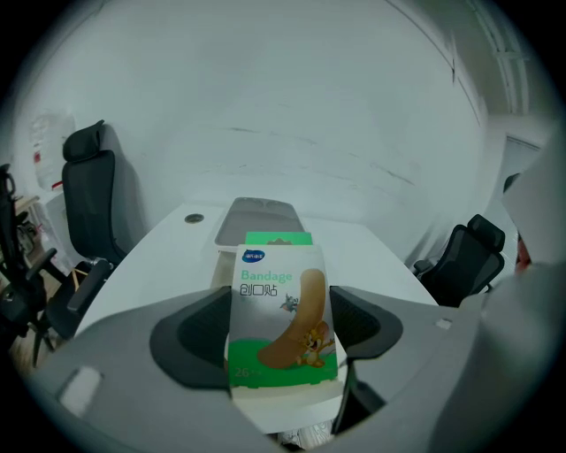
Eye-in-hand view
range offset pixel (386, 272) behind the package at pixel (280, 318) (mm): 300
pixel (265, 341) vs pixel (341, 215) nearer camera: pixel (265, 341)
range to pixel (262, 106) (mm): 377
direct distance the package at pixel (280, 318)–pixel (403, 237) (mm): 1206
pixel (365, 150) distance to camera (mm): 496
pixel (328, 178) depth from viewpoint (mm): 548
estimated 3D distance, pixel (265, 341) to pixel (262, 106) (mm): 584
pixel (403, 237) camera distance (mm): 828
